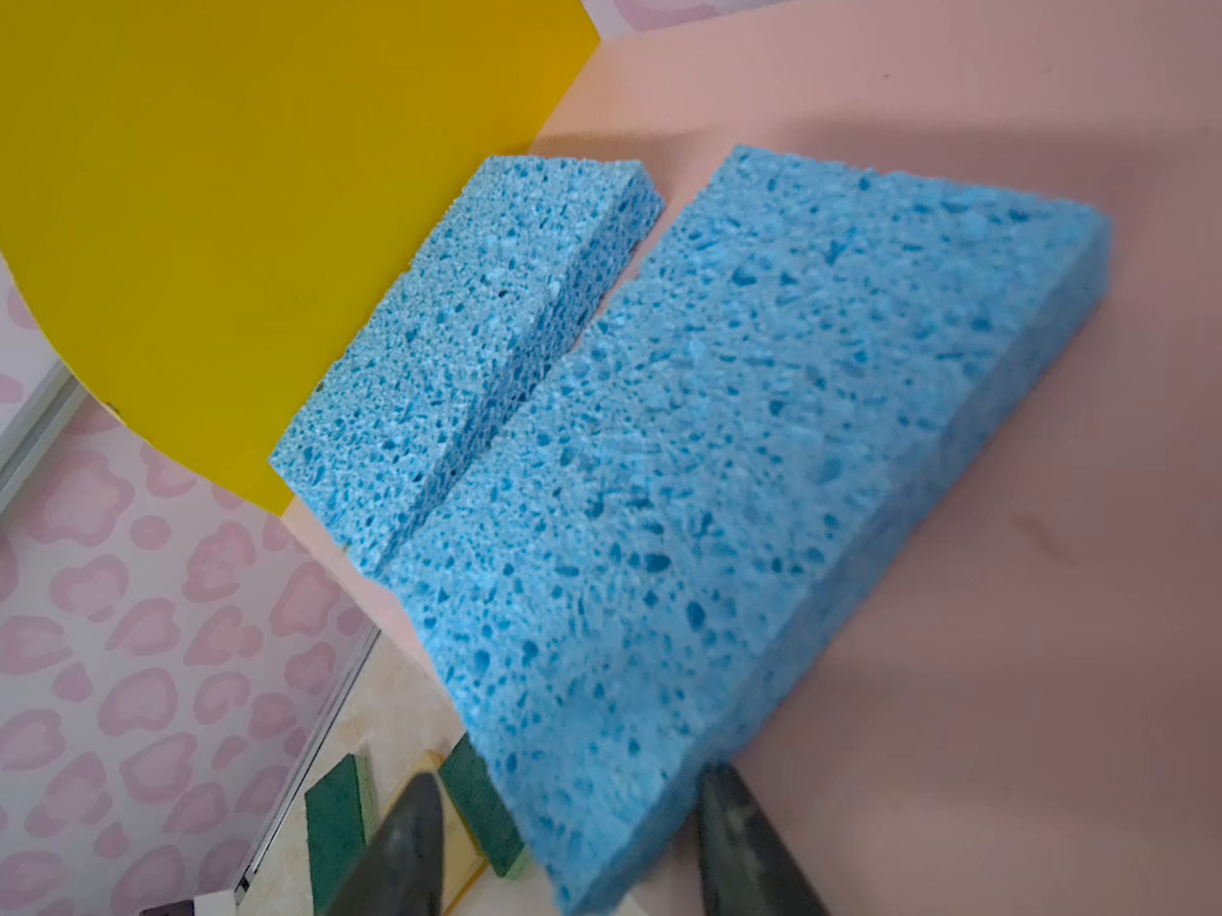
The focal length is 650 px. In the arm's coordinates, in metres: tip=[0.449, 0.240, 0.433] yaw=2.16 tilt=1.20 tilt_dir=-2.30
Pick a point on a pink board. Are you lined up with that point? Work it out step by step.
Pink board: pixel (1129, 773)
Spot straight below the gripper: (571, 809)
Gap right in the image ≈ 0.069 m
Gap up in the image ≈ -0.001 m
Image right, in the arm's axes = (cos(yaw), sin(yaw)) = (cos(2.16), sin(2.16)) = (-0.556, 0.831)
Image up, in the arm's axes = (-sin(yaw), cos(yaw)) = (-0.831, -0.556)
Move = gap right × image right + gap up × image up = 0.069 × (-0.556, 0.831) + (-0.001) × (-0.831, -0.556) = (-0.038, 0.058) m
Target = tip + move = (0.449, 0.240) + (-0.038, 0.058) = (0.411, 0.298) m
Length of the move = √((-0.038)² + 0.058²) = 0.069 m
Lined up (within 0.02 m)? 0.069 ≥ 0.02, so no
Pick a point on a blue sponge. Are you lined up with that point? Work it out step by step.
Blue sponge: pixel (688, 506)
Spot straight below the gripper: (571, 809)
Gap right in the image ≈ 0.024 m
Gap up in the image ≈ 0.039 m
Image right, in the arm's axes = (cos(yaw), sin(yaw)) = (cos(2.16), sin(2.16)) = (-0.556, 0.831)
Image up, in the arm's axes = (-sin(yaw), cos(yaw)) = (-0.831, -0.556)
Move = gap right × image right + gap up × image up = 0.024 × (-0.556, 0.831) + 0.039 × (-0.831, -0.556) = (-0.046, -0.002) m
Target = tip + move = (0.449, 0.240) + (-0.046, -0.002) = (0.403, 0.238) m
Length of the move = √((-0.046)² + (-0.002)²) = 0.046 m
Lined up (within 0.02 m)? 0.046 ≥ 0.02, so no
